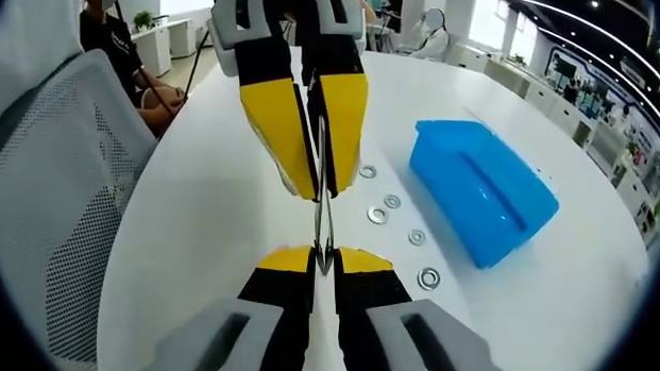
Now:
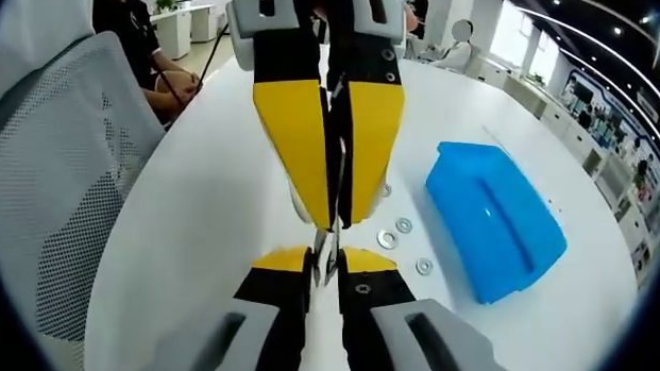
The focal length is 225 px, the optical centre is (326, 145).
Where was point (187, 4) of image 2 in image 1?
[164, 20]
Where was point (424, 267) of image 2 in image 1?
[417, 237]
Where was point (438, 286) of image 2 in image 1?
[433, 255]
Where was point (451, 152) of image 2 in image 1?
[430, 130]
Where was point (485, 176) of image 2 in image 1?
[468, 152]
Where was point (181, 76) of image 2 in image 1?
[166, 90]
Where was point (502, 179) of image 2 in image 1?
[485, 151]
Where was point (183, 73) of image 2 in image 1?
[168, 88]
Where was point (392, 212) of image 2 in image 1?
[379, 190]
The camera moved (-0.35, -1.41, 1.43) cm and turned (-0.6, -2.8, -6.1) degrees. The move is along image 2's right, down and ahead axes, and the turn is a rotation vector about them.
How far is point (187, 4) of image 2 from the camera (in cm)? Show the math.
In image 1: (164, 20)
Lens distortion: too large to triangulate
Depth by eye ≈ 300.9 cm
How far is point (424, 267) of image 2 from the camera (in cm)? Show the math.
In image 1: (417, 237)
Lens distortion: too large to triangulate
Depth by eye ≈ 15.3 cm
